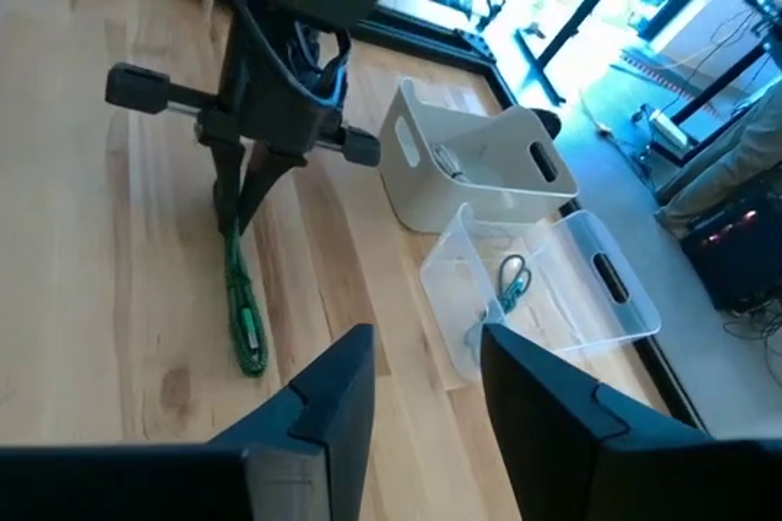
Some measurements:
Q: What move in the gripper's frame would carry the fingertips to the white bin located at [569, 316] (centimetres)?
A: right 18.2, then down 17.5, then forward 35.6
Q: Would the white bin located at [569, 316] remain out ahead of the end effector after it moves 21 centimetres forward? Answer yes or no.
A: Yes.
